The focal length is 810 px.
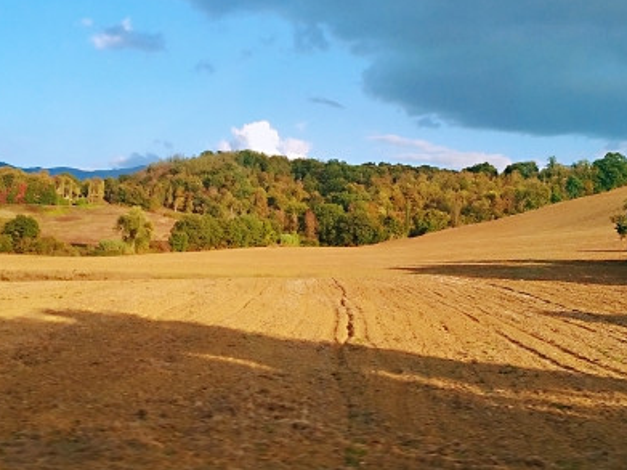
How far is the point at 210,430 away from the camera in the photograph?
36.8ft

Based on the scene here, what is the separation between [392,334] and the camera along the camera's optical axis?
23179 mm

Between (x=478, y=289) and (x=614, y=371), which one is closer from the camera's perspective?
(x=614, y=371)

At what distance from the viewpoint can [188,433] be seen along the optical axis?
36.0 feet

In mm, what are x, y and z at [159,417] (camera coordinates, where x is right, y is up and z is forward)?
(-2295, -2717, 11880)

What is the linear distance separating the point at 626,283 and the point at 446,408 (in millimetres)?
32305

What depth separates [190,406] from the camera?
1274 cm

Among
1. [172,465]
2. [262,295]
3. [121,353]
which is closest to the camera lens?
[172,465]

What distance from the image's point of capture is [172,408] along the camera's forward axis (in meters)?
12.6

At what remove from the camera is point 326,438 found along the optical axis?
10.9 meters

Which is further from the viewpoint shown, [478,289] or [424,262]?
[424,262]

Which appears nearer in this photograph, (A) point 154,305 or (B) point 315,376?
(B) point 315,376

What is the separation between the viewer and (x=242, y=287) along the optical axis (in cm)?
4131

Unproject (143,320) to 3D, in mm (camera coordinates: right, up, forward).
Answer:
(-5423, -2714, 25347)

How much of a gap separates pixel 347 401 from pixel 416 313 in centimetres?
1561

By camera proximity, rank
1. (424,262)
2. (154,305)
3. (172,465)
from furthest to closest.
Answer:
(424,262), (154,305), (172,465)

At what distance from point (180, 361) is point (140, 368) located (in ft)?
3.98

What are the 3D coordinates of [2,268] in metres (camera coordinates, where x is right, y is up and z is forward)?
(-19.97, -2.20, 50.24)

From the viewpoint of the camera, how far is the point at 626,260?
58916mm

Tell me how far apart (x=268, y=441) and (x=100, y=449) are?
2196 mm

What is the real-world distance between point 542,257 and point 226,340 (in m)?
48.2

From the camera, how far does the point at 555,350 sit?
1958 cm

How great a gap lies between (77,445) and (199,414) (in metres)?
2.43
